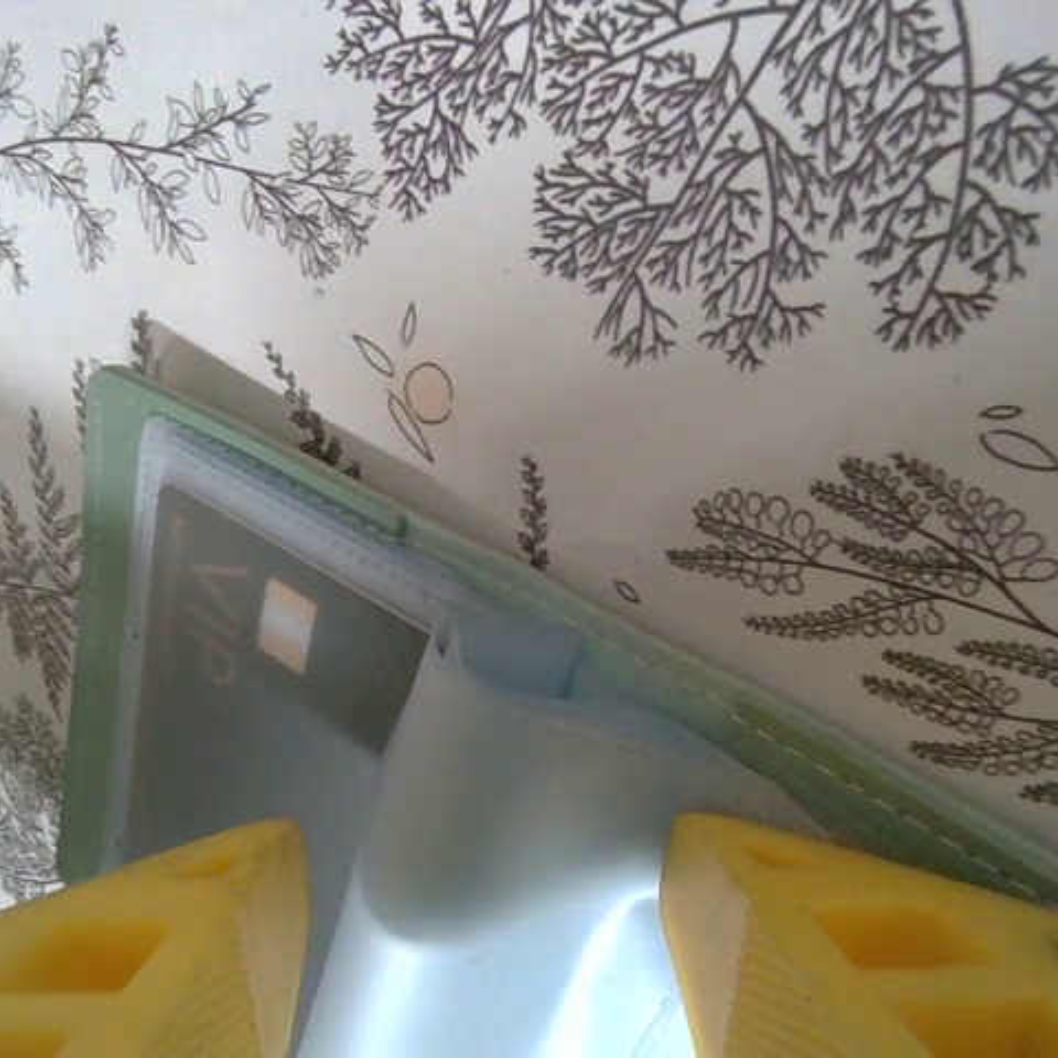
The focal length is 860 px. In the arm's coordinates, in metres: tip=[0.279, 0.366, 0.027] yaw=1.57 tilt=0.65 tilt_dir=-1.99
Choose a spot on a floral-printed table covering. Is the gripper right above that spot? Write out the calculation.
Floral-printed table covering: pixel (776, 303)
Going straight down, the gripper lands at: (493, 856)
Gap right in the image ≈ 0.024 m
Gap up in the image ≈ 0.057 m
Image right, in the arm's axes = (cos(yaw), sin(yaw)) = (cos(1.57), sin(1.57)) = (0.001, 1.000)
Image up, in the arm's axes = (-sin(yaw), cos(yaw)) = (-1.000, 0.001)
Move = gap right * image right + gap up * image up = 0.024 * (0.001, 1.000) + 0.057 * (-1.000, 0.001) = (-0.057, 0.024) m
New position = tip + move = (0.279, 0.366) + (-0.057, 0.024) = (0.222, 0.390) m
Length of the move = sqrt((-0.057)^2 + 0.024^2) = 0.062 m
Lined up (within 0.02 m)? 0.062 >= 0.02, so no
